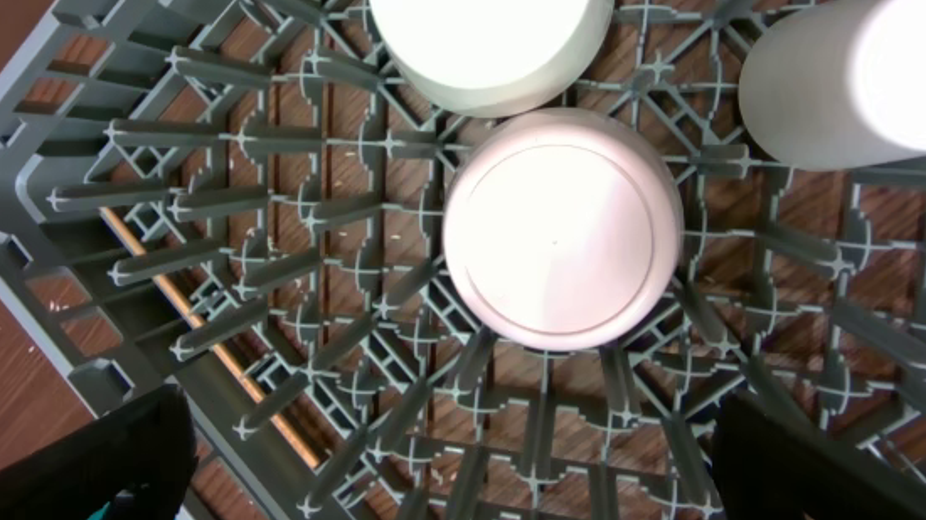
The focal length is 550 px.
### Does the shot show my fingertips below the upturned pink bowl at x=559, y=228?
Yes.

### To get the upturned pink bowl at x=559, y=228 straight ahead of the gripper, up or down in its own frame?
In gripper coordinates, the vertical direction toward the upturned pink bowl at x=559, y=228 is down.

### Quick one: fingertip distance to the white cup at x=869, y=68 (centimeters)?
The gap is 18.4 cm.

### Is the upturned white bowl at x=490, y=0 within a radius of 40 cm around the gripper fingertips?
yes

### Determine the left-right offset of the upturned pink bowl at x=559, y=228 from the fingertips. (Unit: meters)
0.045 m to the right to line up with the upturned pink bowl at x=559, y=228.

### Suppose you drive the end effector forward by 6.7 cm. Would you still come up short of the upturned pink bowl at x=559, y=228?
yes

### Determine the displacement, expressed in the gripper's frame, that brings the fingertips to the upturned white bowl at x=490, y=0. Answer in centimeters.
Using the gripper's own axes, the move from the fingertips to the upturned white bowl at x=490, y=0 is 1.5 cm to the right, 5.8 cm up and 17.3 cm forward.

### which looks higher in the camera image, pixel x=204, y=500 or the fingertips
The fingertips are higher in the camera image.

